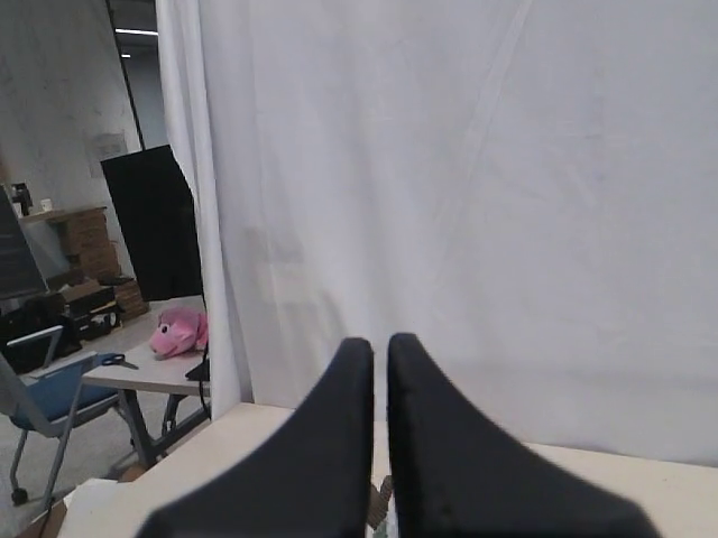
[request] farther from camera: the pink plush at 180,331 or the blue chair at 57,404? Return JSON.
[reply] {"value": "blue chair"}
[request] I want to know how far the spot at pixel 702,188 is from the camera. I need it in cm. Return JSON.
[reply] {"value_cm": 64.6}
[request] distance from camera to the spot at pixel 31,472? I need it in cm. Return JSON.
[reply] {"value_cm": 237.6}
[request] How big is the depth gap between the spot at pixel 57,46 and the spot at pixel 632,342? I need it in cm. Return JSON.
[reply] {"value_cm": 358.7}
